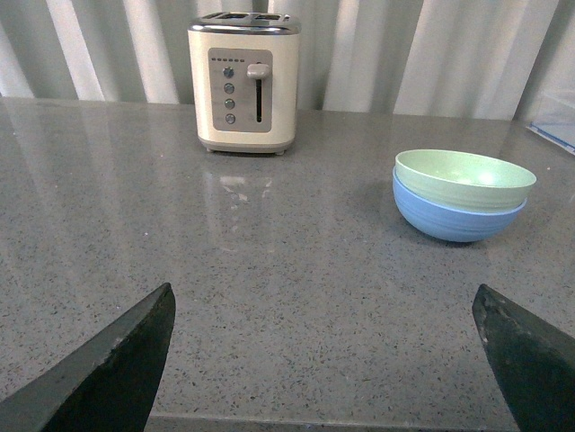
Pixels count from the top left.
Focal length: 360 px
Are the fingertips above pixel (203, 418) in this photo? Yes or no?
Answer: yes
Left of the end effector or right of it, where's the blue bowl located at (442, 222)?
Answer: right
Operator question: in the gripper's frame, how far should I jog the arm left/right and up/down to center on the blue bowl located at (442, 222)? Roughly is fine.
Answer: right: 14 centimetres, then down: 10 centimetres
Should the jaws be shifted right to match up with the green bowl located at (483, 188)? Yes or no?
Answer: yes
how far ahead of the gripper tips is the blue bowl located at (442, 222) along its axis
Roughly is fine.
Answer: 22 centimetres
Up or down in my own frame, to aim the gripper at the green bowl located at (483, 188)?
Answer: down
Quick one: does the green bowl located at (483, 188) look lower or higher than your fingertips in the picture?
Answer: higher
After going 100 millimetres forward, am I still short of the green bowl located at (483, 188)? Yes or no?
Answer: yes
